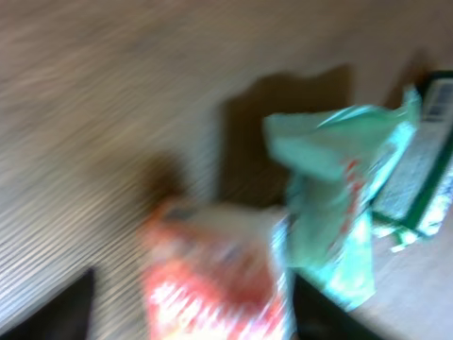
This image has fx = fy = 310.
Compared with the jaws, the teal packet located at (340,147) is off to the right.
Judging by the wrist camera, the tool tip reaches alignment with the teal packet located at (340,147) by moving up.
The axial distance from the jaws to the teal packet located at (340,147) is 5.7 cm.
